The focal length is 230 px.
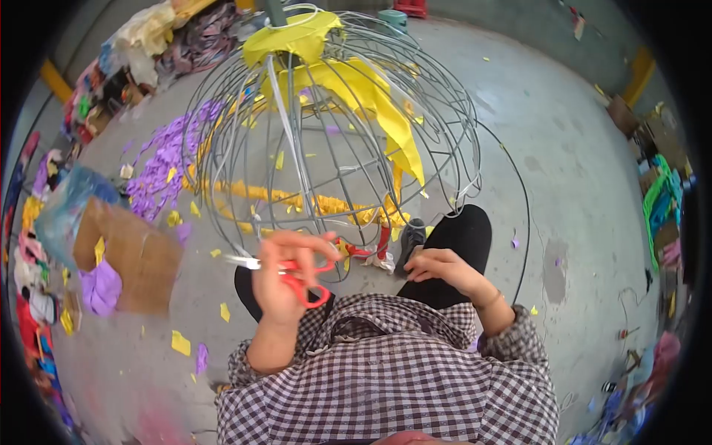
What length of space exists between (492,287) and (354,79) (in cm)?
48.0

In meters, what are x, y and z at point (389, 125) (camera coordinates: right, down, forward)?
(0.081, -0.210, 0.416)

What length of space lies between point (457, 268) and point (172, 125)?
2379 millimetres

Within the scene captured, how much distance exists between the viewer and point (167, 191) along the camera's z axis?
123.6cm

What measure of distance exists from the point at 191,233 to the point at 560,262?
2164 mm

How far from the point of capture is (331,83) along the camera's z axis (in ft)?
1.233

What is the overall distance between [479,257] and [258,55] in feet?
2.141

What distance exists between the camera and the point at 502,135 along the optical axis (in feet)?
3.774

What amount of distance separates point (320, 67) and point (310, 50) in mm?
66

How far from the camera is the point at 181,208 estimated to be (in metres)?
1.211

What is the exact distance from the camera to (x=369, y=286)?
95.8 cm

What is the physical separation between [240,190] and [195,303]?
0.819 meters

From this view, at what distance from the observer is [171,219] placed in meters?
1.160

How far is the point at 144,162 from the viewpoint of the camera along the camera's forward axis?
138.6 cm

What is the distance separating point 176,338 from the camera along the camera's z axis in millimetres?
919

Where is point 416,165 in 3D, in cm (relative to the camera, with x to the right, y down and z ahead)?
(14.9, -14.1, 46.8)

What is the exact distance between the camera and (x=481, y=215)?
1.661 feet

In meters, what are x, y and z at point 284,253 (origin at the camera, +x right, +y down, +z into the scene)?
(-0.071, 0.025, 0.250)
